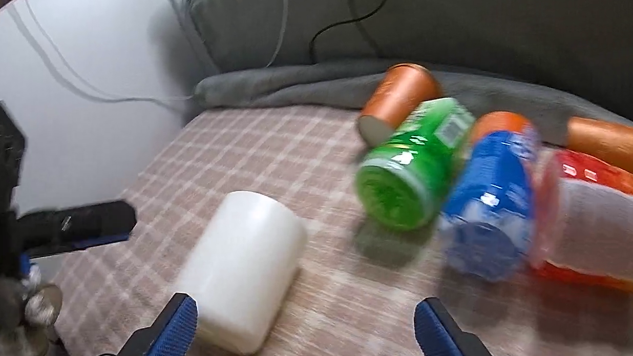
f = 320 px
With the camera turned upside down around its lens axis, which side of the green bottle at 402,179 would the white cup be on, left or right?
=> right
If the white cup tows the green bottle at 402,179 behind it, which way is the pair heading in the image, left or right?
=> left
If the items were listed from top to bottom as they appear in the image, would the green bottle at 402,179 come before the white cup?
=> yes
